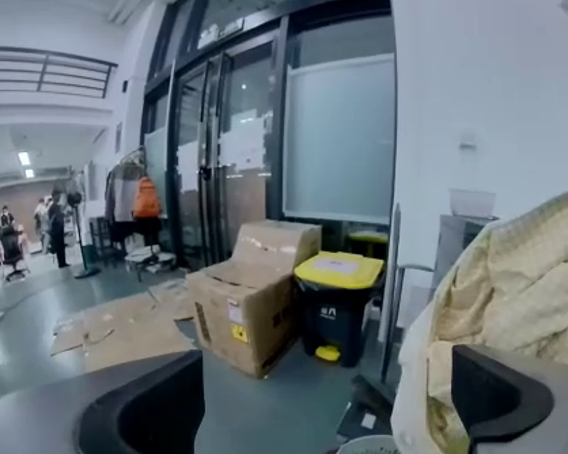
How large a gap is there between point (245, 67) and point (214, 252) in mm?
1897

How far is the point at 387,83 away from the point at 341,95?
13.62 inches

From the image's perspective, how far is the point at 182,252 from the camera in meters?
2.67

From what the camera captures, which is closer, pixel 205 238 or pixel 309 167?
pixel 309 167

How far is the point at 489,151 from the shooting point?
687 mm

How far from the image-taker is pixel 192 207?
2.38m

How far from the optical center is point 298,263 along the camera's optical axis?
1.14m

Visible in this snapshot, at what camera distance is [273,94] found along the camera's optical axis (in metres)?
1.59

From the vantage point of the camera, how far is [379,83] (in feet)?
4.00

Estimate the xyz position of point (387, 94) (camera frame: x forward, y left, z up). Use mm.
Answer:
(1197, -672, 947)

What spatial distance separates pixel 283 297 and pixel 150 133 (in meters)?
3.18

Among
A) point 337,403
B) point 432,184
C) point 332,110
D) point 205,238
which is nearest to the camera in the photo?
point 337,403

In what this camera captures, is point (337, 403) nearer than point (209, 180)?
Yes

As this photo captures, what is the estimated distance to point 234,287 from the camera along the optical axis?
0.94m

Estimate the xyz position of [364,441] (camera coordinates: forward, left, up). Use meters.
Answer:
(0.328, -0.177, -0.540)

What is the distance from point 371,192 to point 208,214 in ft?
5.38

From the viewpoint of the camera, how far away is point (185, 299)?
1.76 meters

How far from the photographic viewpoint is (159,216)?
8.539 ft

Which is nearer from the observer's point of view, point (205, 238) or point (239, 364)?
point (239, 364)

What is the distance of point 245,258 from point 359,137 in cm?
113.7

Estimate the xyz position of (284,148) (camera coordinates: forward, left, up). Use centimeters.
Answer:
(167.5, 0.7, 64.4)

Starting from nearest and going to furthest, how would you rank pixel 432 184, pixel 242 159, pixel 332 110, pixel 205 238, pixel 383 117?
1. pixel 432 184
2. pixel 383 117
3. pixel 332 110
4. pixel 242 159
5. pixel 205 238

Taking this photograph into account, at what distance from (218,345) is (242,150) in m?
1.60
